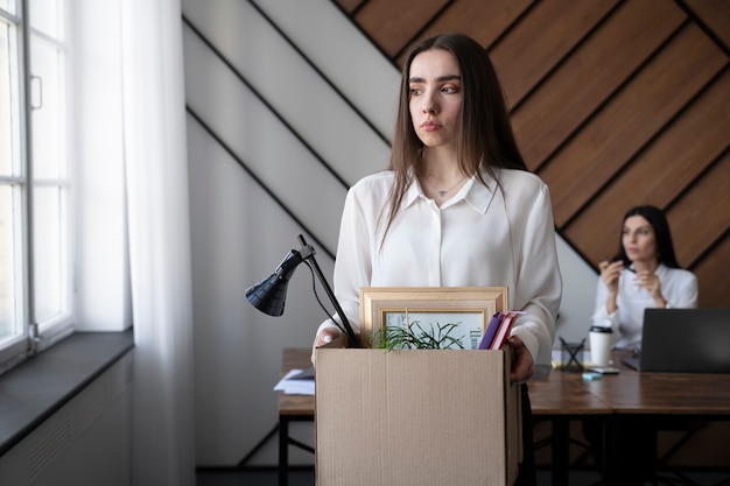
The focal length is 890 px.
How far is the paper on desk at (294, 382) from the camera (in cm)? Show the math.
Opposite edges: (273, 387), (315, 387)
Actual span ~ 13.6 cm
Apparent span = 315 - 273 = 42 px
Distance from the camera = focal length * actual span / apparent span = 890 * 13.6 / 42 = 288.2 cm
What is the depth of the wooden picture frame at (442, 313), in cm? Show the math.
Opposite edges: (359, 308), (508, 308)
Actual span ~ 26.0 cm
Apparent span = 508 - 359 = 149 px
Distance from the camera = focal length * actual span / apparent span = 890 * 26.0 / 149 = 155.3 cm
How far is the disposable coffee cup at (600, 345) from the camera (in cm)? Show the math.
Opposite edges: (600, 325), (600, 366)
Actual span ~ 15.2 cm
Apparent span = 366 - 325 = 41 px
Distance from the camera = focal length * actual span / apparent span = 890 * 15.2 / 41 = 330.0 cm
